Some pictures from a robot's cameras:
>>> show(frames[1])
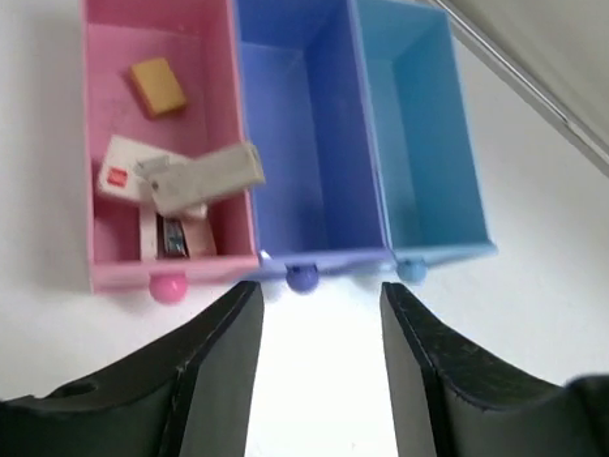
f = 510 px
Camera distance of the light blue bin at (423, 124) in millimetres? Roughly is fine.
approx. 362 mm
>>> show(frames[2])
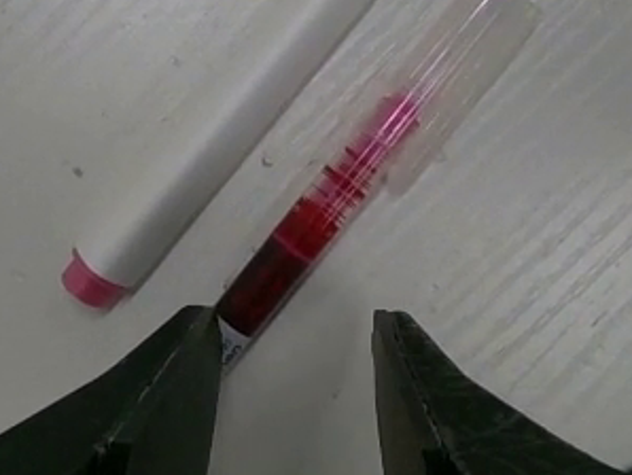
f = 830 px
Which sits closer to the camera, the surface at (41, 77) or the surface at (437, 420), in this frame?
the surface at (437, 420)
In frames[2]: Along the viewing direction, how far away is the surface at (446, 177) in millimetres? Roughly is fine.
approx. 159 mm
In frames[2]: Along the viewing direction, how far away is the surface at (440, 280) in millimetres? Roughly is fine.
approx. 161 mm
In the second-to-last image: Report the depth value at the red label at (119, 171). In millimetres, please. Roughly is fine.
approx. 260 mm
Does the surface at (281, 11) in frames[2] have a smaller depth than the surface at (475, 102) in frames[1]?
yep
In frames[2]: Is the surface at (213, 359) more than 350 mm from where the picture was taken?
nope
